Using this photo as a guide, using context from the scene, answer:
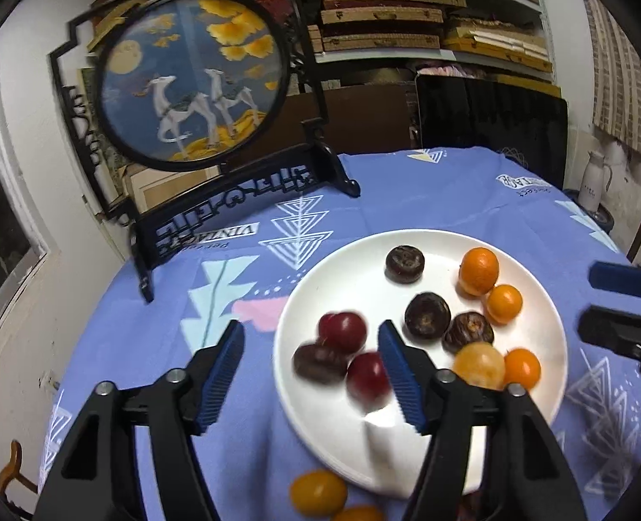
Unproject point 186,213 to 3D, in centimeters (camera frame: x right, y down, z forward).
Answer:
(-21.0, -7.4, 36.6)

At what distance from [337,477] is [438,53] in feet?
4.50

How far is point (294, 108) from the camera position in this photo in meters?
0.97

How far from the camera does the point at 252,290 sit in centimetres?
29.5

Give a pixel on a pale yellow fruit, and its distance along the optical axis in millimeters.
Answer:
[479, 365], 143 millimeters

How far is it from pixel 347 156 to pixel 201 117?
365mm

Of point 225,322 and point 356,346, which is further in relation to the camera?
point 225,322

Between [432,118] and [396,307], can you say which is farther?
[432,118]

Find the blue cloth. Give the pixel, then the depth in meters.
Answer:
(440, 202), 0.377 meters

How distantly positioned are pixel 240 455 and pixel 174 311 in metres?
0.20

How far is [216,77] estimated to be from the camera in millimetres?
286

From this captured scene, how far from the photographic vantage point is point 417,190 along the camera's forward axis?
1.379 feet

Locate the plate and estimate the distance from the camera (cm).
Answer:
[344,451], 13.4 cm

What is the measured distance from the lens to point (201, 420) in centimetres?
5.9

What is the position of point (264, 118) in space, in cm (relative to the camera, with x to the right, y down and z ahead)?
(-8.6, -22.2, 35.6)

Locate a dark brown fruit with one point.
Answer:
[318,363]

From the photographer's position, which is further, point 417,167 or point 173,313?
point 417,167

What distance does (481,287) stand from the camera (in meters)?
0.21

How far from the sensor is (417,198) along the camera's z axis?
1.308 feet

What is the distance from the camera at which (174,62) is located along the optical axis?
0.24 metres

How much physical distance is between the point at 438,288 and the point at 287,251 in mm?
195
